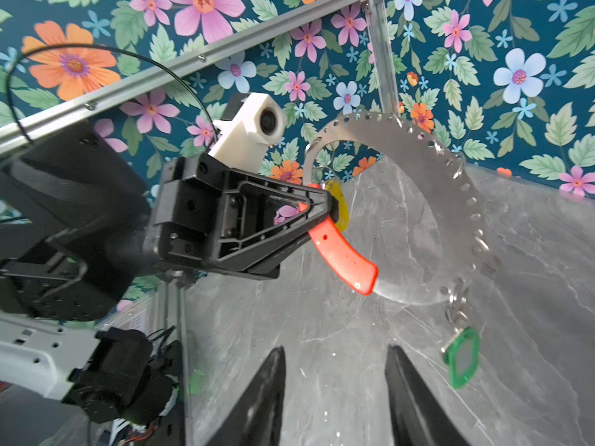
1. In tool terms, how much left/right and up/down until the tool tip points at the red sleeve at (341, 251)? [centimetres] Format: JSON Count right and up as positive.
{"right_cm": 0.6, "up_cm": 0.4}
